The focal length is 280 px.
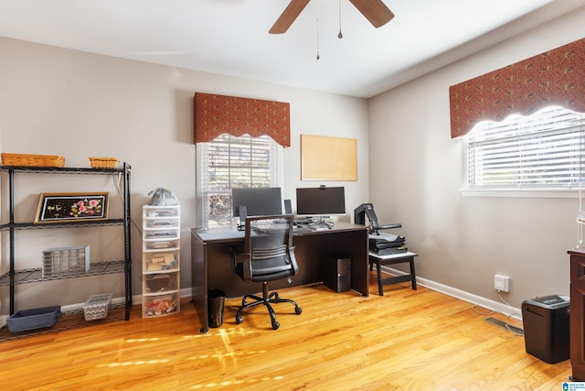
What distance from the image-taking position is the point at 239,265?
2508mm

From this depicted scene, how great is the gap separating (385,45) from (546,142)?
63.0 inches

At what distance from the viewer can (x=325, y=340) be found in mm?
2213

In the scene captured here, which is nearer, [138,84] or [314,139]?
[138,84]

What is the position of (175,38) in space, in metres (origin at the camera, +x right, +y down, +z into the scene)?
(-1.04, -1.39, 2.50)

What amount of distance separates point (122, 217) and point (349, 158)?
2892 mm

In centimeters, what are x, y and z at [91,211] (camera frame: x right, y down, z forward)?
(-187, 15, 264)

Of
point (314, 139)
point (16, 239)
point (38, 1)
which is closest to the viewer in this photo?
point (38, 1)

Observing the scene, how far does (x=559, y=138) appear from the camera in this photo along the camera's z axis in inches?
89.4

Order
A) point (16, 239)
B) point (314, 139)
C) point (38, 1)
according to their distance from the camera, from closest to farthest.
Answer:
point (38, 1) → point (16, 239) → point (314, 139)

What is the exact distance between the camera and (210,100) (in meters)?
3.11

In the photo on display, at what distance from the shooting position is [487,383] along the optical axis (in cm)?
171

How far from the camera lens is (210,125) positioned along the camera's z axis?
10.2 feet

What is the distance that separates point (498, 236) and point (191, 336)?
288 centimetres

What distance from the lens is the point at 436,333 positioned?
2.29 metres

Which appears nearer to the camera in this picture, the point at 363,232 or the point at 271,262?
the point at 271,262

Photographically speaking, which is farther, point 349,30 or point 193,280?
point 193,280

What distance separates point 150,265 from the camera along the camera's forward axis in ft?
8.73

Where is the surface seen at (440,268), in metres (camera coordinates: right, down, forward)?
(1.68, 0.83, 3.22)

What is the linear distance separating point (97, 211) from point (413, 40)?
333 cm

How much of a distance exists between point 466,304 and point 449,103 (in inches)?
82.3

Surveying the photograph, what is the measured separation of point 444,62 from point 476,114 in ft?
2.35

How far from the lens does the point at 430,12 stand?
2.17 metres
